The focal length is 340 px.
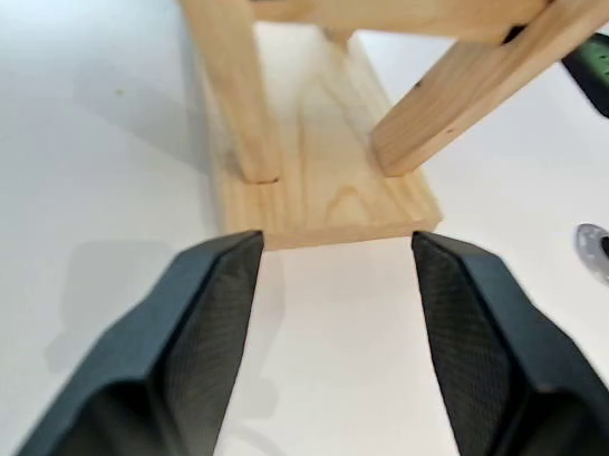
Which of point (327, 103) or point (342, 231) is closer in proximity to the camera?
point (342, 231)

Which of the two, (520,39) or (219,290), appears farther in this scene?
(520,39)

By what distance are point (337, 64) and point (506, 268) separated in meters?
0.245

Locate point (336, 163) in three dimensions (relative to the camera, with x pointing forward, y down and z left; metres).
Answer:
(0.212, -0.041, -0.020)

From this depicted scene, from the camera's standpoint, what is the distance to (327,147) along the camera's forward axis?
0.714 ft

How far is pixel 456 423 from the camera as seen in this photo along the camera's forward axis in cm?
7.1

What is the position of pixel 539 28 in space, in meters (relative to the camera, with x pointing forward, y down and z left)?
(0.121, -0.075, -0.088)

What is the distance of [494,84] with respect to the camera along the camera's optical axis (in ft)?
0.464

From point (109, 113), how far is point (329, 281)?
0.167m

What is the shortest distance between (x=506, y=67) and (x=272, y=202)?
4.94 inches

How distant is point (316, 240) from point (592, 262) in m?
0.221

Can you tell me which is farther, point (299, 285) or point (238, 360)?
point (299, 285)

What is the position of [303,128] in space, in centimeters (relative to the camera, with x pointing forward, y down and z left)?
(22.3, -6.5, 0.0)

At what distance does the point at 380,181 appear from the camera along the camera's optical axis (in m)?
0.211

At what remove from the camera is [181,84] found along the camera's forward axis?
0.241m

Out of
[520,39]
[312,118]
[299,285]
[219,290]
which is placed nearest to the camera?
[219,290]

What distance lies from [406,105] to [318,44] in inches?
5.09

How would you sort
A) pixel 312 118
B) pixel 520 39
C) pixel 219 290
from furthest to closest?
pixel 312 118
pixel 520 39
pixel 219 290

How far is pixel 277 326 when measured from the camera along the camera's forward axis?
0.170 metres

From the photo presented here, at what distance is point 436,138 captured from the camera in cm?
17.9

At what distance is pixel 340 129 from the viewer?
22.9 centimetres

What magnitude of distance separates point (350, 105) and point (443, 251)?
0.192 metres

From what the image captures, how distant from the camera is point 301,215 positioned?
187 millimetres
